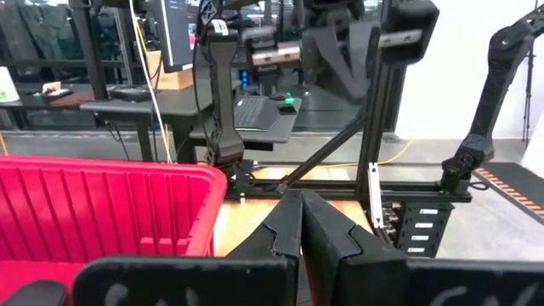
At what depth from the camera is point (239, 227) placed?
626mm

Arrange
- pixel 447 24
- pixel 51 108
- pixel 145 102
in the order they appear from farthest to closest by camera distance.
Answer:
pixel 447 24 > pixel 51 108 > pixel 145 102

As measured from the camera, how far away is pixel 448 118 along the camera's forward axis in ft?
10.867

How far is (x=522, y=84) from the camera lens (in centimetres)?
298.3

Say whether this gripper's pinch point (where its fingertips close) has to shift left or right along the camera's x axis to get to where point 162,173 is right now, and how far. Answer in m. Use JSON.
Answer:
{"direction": "left", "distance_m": 0.186}

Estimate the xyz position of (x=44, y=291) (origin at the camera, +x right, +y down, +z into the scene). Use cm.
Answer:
(-33.9, 19.9, 40.1)

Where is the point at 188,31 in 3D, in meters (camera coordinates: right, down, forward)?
(-0.286, -0.414, 0.906)

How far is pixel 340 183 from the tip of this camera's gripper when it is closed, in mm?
689

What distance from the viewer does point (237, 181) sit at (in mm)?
732

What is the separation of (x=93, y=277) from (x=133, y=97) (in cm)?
117.8

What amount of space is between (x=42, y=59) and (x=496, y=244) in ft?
15.539

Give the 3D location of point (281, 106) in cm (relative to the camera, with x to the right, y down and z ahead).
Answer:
(3.4, -23.5, 131.3)

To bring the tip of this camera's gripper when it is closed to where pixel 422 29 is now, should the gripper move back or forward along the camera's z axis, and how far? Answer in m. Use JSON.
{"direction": "forward", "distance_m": 0.152}

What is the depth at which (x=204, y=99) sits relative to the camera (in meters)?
1.130

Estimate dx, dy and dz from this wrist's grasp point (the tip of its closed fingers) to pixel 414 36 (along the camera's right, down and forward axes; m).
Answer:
(0.128, -0.136, 0.159)

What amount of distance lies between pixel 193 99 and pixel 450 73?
3.137m

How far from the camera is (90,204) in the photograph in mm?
448

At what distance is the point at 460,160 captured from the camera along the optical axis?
67.6 centimetres

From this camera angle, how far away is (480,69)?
302.2 cm

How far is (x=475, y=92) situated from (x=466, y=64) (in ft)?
1.163

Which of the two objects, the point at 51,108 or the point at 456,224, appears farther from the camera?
the point at 456,224

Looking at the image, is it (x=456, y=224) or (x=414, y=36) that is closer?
(x=414, y=36)

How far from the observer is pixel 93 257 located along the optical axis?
0.496 m

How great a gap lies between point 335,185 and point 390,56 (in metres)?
0.521

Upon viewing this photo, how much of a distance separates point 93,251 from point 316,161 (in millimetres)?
499

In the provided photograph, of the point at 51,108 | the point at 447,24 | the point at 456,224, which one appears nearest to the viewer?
the point at 51,108

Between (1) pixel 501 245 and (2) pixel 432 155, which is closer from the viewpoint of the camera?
(1) pixel 501 245
